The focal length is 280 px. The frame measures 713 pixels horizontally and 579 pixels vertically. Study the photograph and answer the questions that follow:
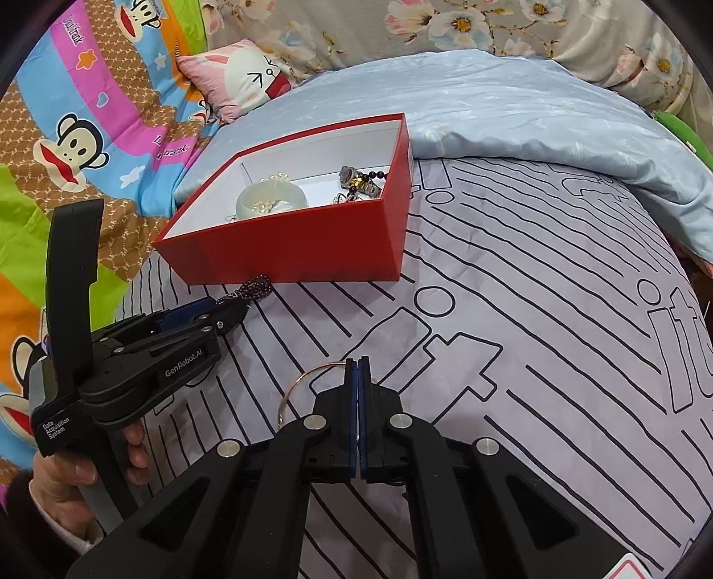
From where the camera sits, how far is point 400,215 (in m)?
0.19

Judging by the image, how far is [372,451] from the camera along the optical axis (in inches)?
2.71

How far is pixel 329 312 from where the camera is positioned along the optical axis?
7.25 inches

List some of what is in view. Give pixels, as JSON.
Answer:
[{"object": "thin gold bangle", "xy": [297, 381]}, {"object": "necklace", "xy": [256, 285]}]

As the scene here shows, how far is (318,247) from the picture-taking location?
0.17 m

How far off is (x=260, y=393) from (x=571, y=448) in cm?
18.5

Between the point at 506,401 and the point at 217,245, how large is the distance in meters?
0.22

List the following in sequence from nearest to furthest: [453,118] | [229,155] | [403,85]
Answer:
[453,118]
[229,155]
[403,85]

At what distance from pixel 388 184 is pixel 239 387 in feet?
0.53

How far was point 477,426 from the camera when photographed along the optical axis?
0.12 metres

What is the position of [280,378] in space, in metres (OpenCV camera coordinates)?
(-0.049, 0.050, 0.165)

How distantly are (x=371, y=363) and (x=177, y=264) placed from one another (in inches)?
8.32

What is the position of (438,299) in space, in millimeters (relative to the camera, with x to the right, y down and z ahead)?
(51, 0, 170)

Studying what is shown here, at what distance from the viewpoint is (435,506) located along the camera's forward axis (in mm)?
46

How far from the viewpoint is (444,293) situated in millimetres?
171

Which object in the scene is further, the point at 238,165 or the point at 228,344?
the point at 238,165

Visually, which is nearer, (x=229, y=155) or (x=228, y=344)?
(x=228, y=344)

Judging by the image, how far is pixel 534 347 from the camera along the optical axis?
133 mm
